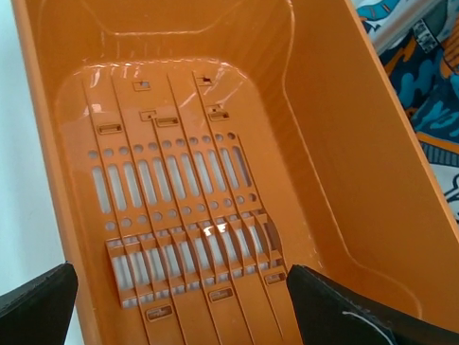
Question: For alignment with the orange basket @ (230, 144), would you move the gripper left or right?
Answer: Right

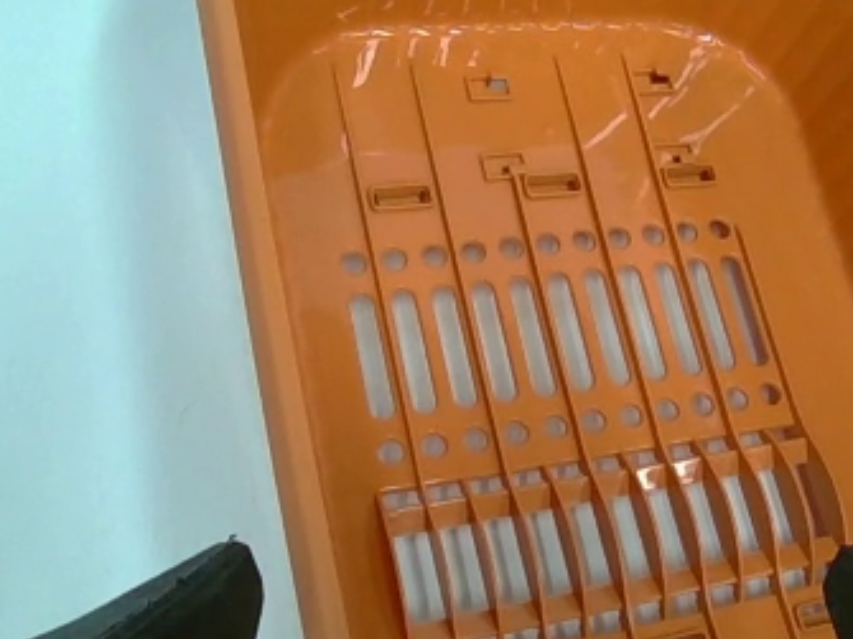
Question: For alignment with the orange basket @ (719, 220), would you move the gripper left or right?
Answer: Right

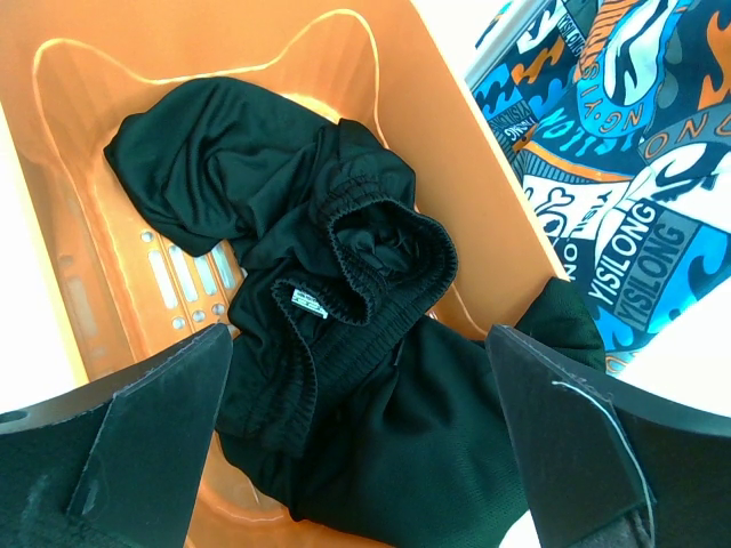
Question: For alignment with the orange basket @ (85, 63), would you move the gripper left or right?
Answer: Left

